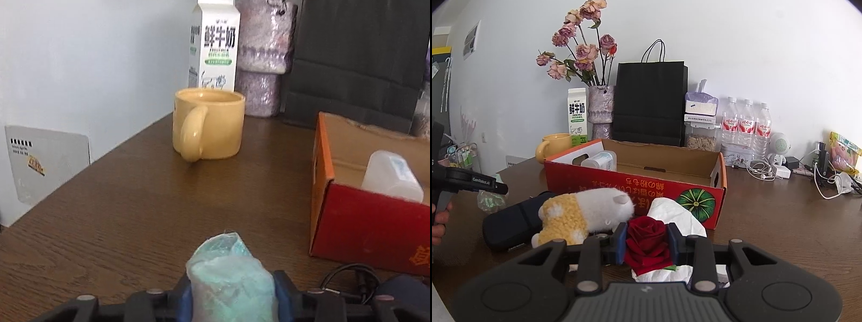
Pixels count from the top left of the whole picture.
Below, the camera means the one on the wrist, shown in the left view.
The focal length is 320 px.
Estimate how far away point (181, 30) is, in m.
0.672
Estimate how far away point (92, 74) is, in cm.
77.2
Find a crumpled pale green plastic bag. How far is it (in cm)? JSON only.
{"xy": [229, 293], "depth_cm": 11.9}
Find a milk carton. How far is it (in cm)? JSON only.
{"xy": [214, 42], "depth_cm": 51.3}
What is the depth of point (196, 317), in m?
0.119
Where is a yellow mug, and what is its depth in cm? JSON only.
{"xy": [208, 123], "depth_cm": 38.3}
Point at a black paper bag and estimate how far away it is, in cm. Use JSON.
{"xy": [360, 51], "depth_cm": 51.5}
